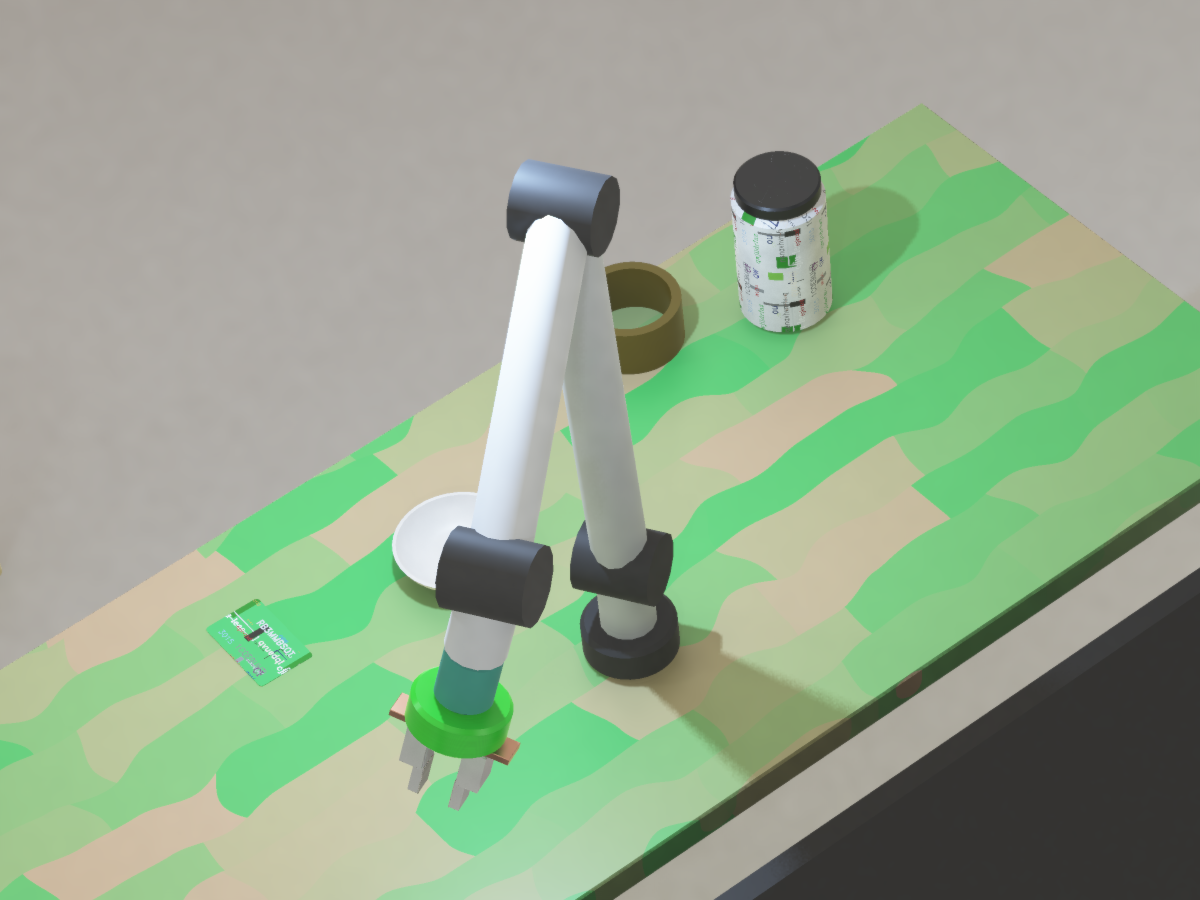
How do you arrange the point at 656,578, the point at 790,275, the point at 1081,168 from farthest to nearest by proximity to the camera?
the point at 1081,168 → the point at 790,275 → the point at 656,578

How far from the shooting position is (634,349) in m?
4.247

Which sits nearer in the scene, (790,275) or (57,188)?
(790,275)

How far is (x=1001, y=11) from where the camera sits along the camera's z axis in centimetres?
587.8

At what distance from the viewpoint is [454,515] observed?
4.154m

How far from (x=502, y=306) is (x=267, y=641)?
1554mm

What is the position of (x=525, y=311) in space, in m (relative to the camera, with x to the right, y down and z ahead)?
(-0.055, -0.103, 3.586)

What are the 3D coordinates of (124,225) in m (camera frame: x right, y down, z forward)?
(-0.565, -0.267, 5.742)

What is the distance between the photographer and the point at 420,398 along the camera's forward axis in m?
5.504

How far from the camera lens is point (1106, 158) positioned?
5685 mm

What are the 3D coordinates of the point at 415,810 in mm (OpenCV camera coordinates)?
(-151, 294, 3946)

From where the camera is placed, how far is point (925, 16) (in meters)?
5.883

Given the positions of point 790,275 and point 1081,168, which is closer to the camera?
point 790,275

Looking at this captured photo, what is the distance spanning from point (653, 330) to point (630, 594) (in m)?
0.364

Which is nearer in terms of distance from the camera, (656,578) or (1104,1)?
(656,578)

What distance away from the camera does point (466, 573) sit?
349.4 centimetres

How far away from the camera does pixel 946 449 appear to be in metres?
4.176

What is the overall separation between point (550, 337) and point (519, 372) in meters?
0.037

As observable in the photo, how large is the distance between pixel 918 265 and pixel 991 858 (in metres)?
0.663

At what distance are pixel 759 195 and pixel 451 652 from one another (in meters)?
0.786

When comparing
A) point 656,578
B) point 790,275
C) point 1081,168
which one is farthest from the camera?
point 1081,168

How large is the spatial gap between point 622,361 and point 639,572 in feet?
1.206

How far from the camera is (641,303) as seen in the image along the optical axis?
4.324 metres
